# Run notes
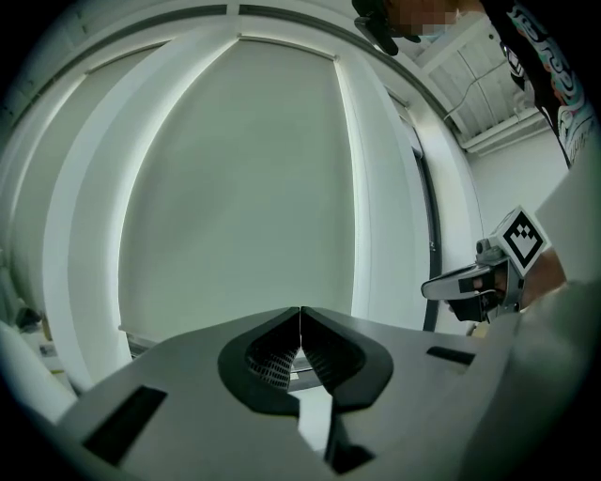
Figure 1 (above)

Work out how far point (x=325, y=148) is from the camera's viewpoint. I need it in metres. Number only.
0.487
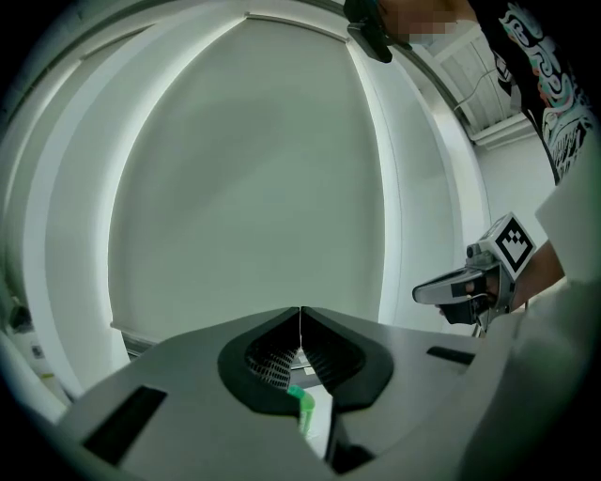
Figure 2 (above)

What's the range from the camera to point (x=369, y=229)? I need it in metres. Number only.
0.409
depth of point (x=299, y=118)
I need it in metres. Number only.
0.371
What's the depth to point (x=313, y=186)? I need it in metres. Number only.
0.375
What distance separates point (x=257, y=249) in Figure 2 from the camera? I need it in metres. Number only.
0.330
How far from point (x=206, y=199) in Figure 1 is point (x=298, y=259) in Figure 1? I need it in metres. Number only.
0.318
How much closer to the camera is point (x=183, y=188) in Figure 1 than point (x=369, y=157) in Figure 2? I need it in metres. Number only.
0.096
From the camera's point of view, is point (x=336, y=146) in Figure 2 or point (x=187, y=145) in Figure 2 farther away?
point (x=336, y=146) in Figure 2
